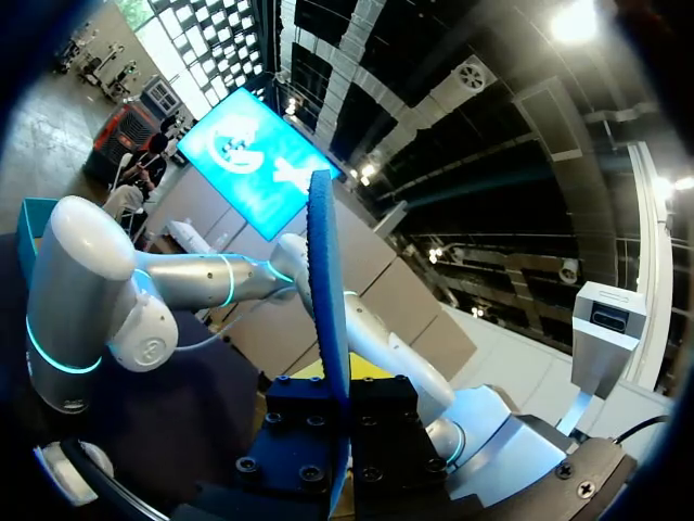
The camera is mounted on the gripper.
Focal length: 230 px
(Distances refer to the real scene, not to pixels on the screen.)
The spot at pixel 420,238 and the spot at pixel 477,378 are 19.2ft apart.
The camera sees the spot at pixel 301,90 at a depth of 18.1ft.
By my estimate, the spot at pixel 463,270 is 22.3ft from the camera.
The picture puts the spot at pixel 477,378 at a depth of 6.7ft.
